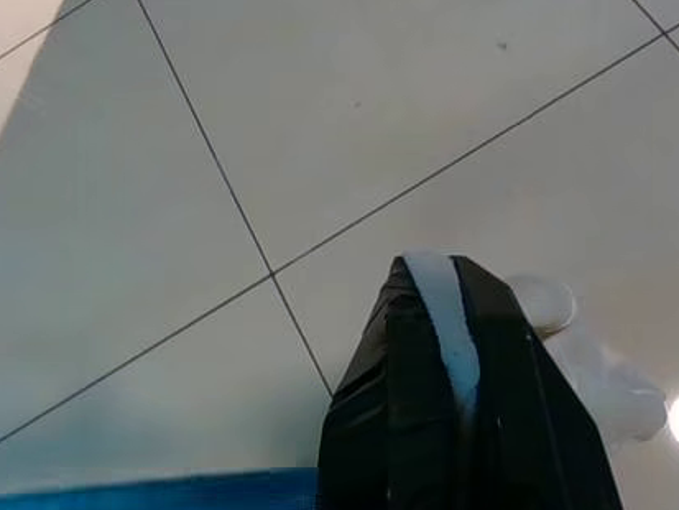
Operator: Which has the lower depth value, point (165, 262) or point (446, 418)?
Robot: point (446, 418)
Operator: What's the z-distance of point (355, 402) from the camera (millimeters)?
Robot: 75mm
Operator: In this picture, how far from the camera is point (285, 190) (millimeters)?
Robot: 784mm
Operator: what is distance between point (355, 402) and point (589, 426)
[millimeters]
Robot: 25mm
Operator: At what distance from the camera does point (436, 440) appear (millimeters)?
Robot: 68mm
